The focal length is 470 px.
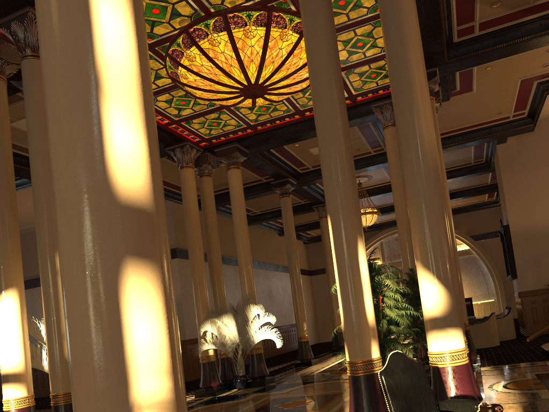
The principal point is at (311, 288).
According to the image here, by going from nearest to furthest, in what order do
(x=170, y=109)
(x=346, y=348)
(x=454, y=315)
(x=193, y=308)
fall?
(x=454, y=315), (x=346, y=348), (x=170, y=109), (x=193, y=308)

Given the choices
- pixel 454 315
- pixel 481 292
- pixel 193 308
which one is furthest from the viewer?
pixel 481 292

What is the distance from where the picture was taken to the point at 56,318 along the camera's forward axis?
593 centimetres

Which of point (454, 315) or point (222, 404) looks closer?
point (454, 315)

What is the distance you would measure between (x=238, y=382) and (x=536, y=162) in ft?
35.2

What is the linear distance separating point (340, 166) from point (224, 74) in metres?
4.25

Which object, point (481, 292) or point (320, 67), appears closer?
point (320, 67)

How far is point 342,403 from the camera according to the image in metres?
7.40

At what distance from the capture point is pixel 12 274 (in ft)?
20.6

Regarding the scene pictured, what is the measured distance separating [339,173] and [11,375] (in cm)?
500

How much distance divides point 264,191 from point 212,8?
8.89m

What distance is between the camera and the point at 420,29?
25.3ft

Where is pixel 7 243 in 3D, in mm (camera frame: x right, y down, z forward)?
(-4112, -612, 6303)

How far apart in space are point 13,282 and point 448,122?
10980mm

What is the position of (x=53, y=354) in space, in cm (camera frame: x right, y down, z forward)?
(-324, 83, 589)

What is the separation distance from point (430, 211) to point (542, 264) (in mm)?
11014

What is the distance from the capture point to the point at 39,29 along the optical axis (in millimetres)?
1525

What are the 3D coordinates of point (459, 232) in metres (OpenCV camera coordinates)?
(7.94, -3.07, 25.05)

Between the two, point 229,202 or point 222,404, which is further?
point 229,202

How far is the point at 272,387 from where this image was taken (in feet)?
34.5

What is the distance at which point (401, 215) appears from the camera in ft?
33.2

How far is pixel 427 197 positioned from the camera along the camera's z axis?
4445mm

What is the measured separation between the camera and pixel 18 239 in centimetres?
645
